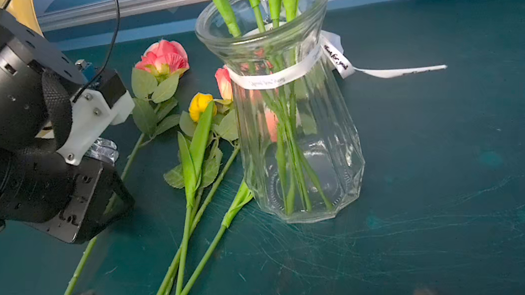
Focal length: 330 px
(1) To push the pink rose at x=163, y=61 off the nearer of the photo's left and right edges, which side of it do I poke, right or left?
Solution: right
(2) Which side edge, right or left, could the pink rose at x=163, y=61 reach only after the longer sideways trip?
Solution: right
